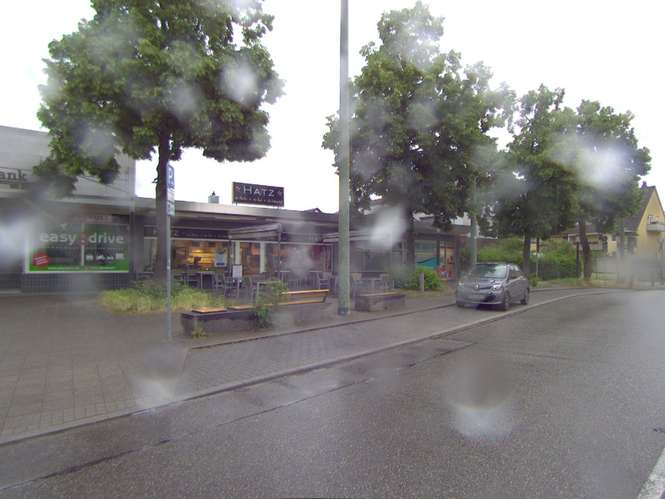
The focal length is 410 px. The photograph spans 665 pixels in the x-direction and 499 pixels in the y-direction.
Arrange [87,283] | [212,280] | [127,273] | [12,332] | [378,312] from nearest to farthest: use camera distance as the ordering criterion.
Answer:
[12,332] < [378,312] < [127,273] < [87,283] < [212,280]

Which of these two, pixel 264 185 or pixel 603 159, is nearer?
pixel 264 185

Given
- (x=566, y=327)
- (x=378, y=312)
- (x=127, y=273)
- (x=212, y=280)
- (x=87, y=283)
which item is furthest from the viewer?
(x=212, y=280)

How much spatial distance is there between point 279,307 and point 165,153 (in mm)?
7725

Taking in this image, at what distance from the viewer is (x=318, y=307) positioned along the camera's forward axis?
10.6m

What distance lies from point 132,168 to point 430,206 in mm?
13754

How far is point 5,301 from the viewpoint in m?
12.5

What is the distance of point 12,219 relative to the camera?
17024 millimetres

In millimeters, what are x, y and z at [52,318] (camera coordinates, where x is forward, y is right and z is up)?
(9411, -6607, -1567)

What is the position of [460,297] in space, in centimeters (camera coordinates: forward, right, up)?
(1396, 432, -157)

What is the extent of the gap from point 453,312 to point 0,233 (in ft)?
60.2

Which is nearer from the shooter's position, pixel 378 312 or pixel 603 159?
pixel 378 312

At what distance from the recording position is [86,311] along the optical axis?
34.7 ft

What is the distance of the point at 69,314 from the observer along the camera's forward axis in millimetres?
9923

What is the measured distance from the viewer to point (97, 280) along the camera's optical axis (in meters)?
17.4

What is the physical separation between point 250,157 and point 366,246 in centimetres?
1753

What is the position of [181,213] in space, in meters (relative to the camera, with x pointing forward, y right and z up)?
(18.91, -7.07, 1.62)

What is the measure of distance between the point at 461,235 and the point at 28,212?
2572 centimetres

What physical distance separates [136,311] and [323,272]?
411 inches

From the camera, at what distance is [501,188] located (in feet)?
79.5

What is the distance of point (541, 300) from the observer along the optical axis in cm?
1611

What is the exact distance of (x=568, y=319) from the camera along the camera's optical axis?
11.1 metres

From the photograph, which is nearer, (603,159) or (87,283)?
(87,283)
